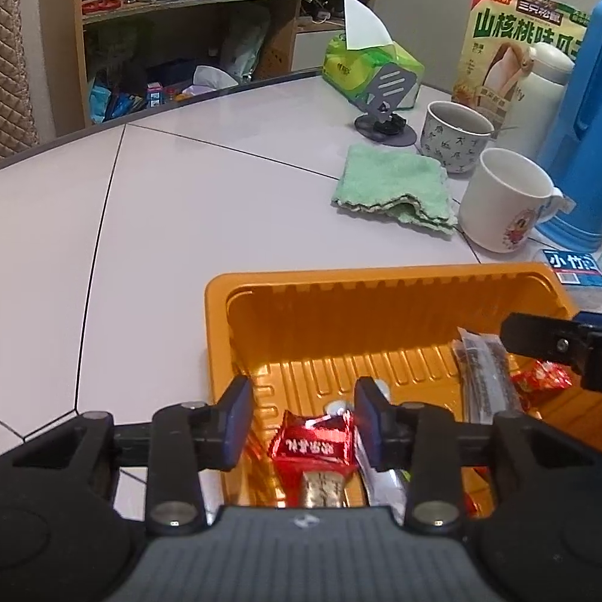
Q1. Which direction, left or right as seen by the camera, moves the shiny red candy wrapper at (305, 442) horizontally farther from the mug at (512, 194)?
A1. left

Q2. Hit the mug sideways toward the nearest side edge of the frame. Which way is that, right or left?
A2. right

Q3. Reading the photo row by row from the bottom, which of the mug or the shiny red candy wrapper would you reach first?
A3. the shiny red candy wrapper

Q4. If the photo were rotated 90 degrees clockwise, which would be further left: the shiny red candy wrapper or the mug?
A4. the shiny red candy wrapper

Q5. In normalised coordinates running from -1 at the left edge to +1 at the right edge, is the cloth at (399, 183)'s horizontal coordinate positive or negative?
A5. positive

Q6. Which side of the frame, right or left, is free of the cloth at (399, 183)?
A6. left

